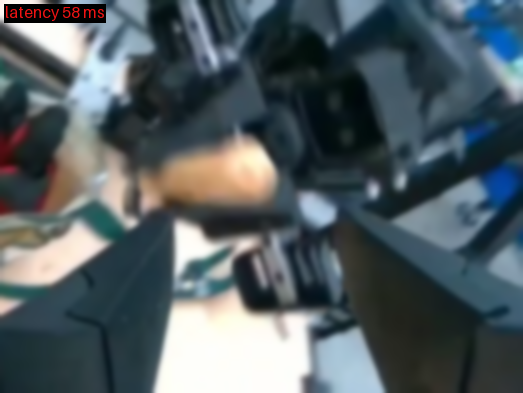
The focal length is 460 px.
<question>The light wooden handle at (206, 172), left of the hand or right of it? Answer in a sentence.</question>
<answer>The lateral correction needed for the light wooden handle at (206, 172) is to the left.</answer>
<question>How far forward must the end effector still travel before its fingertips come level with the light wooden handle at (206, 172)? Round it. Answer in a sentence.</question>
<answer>Along the tool axis, the light wooden handle at (206, 172) sits beyond the tool tip by 7 cm.</answer>
